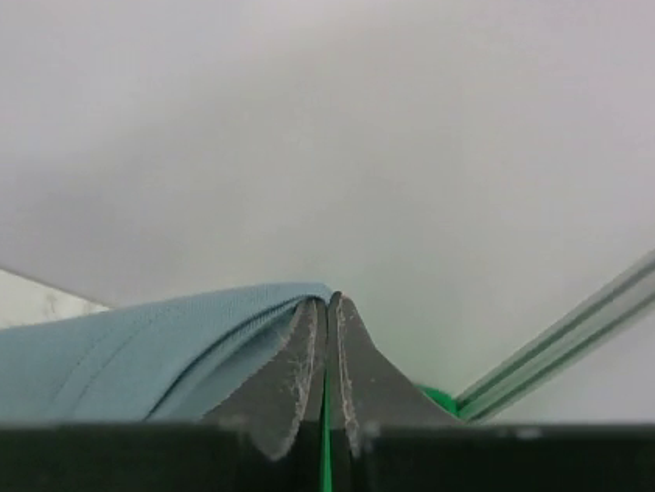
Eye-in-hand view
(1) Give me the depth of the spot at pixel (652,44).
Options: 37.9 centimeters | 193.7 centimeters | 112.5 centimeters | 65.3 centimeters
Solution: 37.9 centimeters
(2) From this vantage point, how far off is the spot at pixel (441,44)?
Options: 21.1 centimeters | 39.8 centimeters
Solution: 39.8 centimeters
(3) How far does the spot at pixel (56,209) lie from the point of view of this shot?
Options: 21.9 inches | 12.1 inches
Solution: 21.9 inches
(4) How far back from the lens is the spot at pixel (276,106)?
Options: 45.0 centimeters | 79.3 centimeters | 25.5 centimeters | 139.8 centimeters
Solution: 45.0 centimeters
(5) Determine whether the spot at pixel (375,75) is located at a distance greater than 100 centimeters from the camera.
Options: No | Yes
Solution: No
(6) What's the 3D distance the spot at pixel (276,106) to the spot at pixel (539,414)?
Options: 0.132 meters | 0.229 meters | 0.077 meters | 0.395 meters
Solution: 0.395 meters
